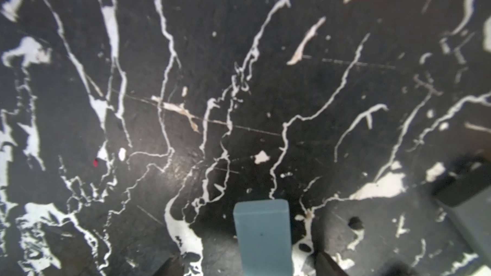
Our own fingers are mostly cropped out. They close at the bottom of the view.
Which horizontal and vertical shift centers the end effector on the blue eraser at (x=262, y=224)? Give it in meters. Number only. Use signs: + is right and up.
[0.005, 0.028]

